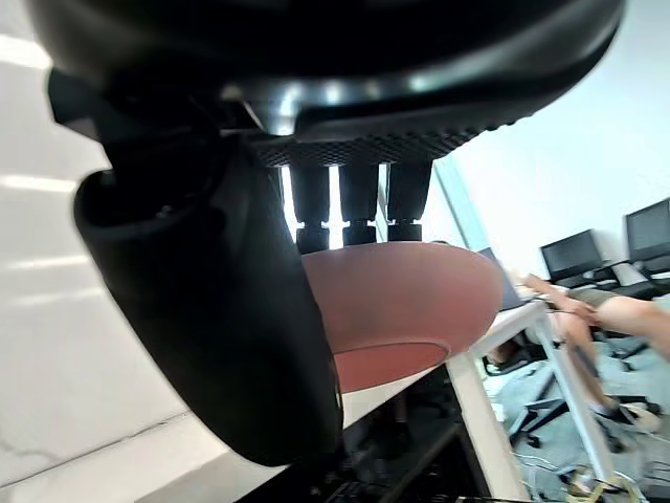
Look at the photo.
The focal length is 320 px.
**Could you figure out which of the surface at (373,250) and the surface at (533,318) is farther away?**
The more distant is the surface at (533,318).

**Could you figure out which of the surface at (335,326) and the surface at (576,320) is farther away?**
The more distant is the surface at (576,320).

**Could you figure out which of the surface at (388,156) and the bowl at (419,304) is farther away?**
The more distant is the bowl at (419,304).

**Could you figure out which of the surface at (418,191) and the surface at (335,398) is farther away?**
The more distant is the surface at (418,191).

